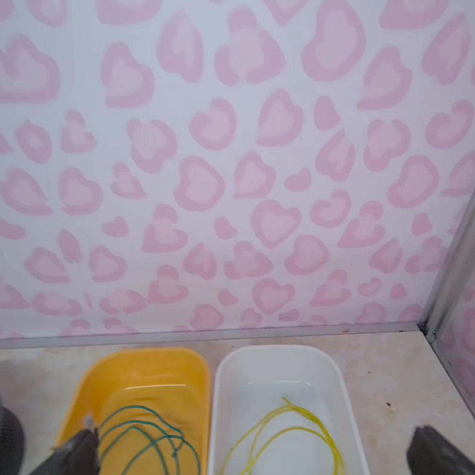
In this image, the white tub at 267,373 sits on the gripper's right.
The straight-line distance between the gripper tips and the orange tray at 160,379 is 16 inches.
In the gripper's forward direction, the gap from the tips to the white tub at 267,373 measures 11 inches.
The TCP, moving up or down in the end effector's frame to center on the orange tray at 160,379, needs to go 10 inches down.
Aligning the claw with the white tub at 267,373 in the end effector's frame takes 1 inch right and 10 inches down.
